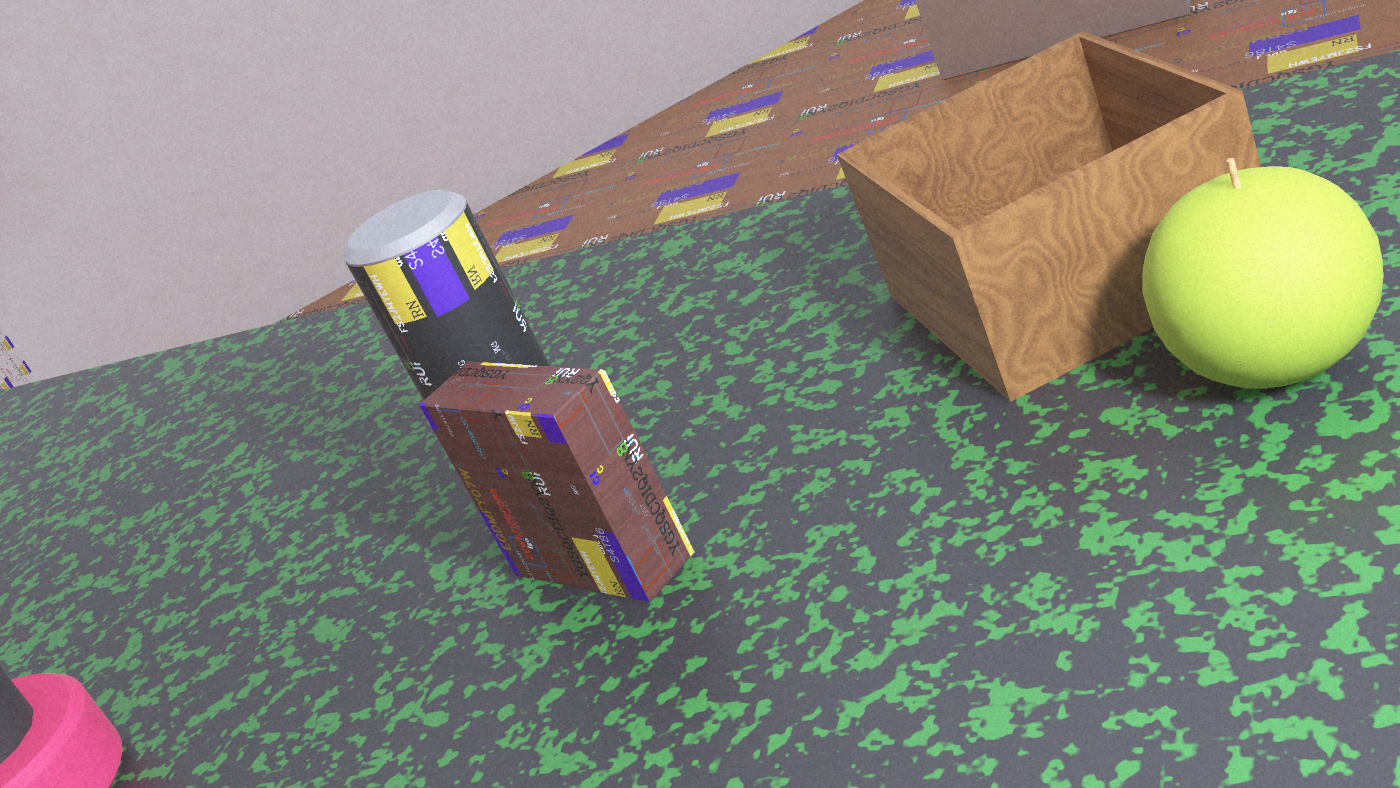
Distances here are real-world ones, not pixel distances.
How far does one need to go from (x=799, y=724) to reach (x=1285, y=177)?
0.238m

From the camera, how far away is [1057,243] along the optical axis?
0.583 metres

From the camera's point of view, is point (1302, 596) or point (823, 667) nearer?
point (1302, 596)

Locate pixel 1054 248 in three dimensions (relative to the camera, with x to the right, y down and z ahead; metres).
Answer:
(0.129, -0.053, 0.584)

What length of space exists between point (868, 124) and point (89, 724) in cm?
244.7

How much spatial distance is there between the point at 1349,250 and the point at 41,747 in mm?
493

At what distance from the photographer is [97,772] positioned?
61.3 cm

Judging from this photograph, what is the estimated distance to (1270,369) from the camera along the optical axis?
521 millimetres

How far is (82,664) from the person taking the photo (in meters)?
0.717

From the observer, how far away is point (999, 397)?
0.610 metres

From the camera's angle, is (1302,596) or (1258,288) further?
(1258,288)

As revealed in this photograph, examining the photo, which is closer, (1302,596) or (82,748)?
(1302,596)

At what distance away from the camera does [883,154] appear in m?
0.679

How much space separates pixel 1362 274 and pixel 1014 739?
19.0 cm

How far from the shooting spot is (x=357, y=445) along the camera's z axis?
79.9 centimetres

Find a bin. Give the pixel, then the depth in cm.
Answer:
[1060,238], 58.3 cm

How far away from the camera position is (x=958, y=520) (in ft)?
1.821

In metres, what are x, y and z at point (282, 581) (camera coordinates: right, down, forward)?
(-0.185, 0.083, 0.710)
